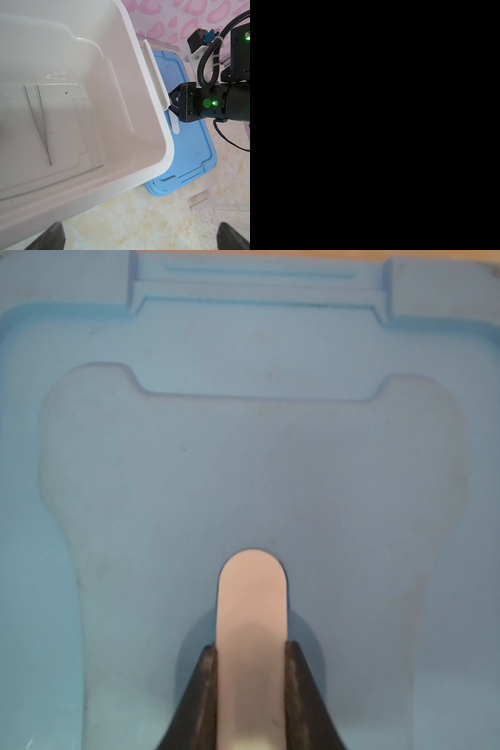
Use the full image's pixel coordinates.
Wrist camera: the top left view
How much do the fingers need to go left or right to get in line with the long thin rod at (x=17, y=195) in cm? Just the number. Use signs: + is right.
Answer: -18.3
Relative to where the hand is now, is the bin at (x=153, y=137) left or right?
Answer: right
Estimate the camera's range to the bin at (x=153, y=137). Measure in cm. Just the number.
Answer: 20.0
Find how much the bin at (x=153, y=137) is above or below the end effector axis, per the wrist camera. Measure in cm. Just the number. Use signs: + is up.
Answer: +0.2
How far should I advance the hand so its fingertips are level with the long thin rod at (x=17, y=195) in cm? Just the number.
Answer: 12.1
At what distance from the camera does the metal tweezers at (x=44, y=135) appear in cm? Just the number.
Answer: 27.8
Give the lateral move that would center the gripper on the metal tweezers at (x=44, y=135). Measure in cm. Just the number. Positive means right.
Answer: -16.4
